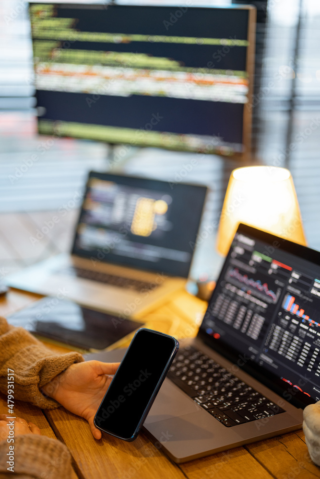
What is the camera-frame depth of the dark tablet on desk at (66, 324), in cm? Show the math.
Edge pixels: (7, 319), (141, 325)
Real size across the line of sight ≈ 32.3 cm
Apparent size = √((141 - 7)² + (325 - 319)²) = 134 px
Focal length ≈ 450 px
Depth = focal length × real size / apparent size = 450 × 32.3 / 134 = 108.5 cm
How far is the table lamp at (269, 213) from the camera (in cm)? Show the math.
Edge pixels: (216, 240), (306, 240)
Real size across the line of sight ≈ 21.5 cm
Apparent size = 306 - 216 = 90 px
Depth = focal length × real size / apparent size = 450 × 21.5 / 90 = 107.5 cm
